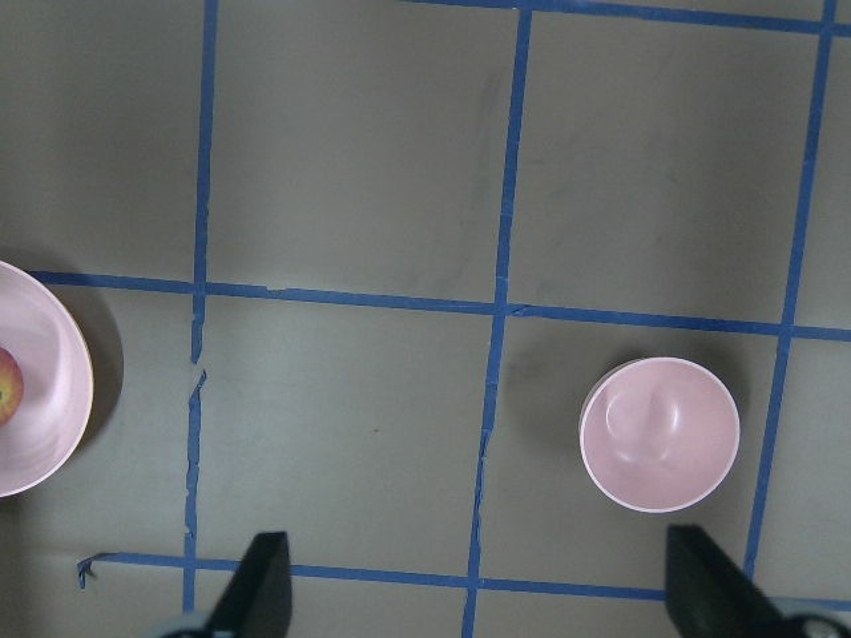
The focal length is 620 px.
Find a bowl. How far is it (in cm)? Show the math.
Position in the image: (660, 418)
Endpoints: (580, 435), (738, 435)
Span in pixels = 738 - 580 = 158 px
True span: about 12.0 cm
Depth = focal length * true span / span in pixels = 620 * 12.0 / 158 = 47.1 cm
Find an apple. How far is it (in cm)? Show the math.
Position in the image: (9, 372)
Endpoints: (11, 356), (11, 418)
Span in pixels = 418 - 356 = 62 px
True span: about 4.8 cm
Depth = focal length * true span / span in pixels = 620 * 4.8 / 62 = 48.0 cm
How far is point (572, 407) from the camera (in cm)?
51.3
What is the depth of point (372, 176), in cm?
48.7
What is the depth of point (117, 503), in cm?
51.9
